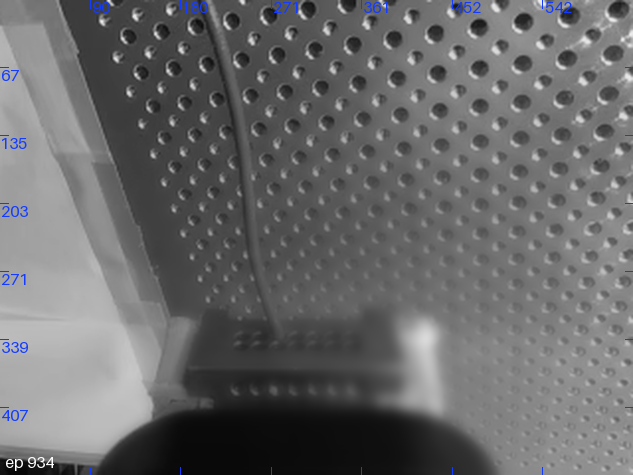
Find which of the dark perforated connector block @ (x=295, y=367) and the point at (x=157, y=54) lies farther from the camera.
the point at (x=157, y=54)
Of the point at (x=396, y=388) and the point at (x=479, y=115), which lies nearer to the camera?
the point at (x=396, y=388)
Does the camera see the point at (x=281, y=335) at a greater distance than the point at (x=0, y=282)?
no
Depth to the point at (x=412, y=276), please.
38.9 cm
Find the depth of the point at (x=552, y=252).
36.2 cm
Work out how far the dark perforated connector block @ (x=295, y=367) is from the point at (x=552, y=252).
29.2 cm
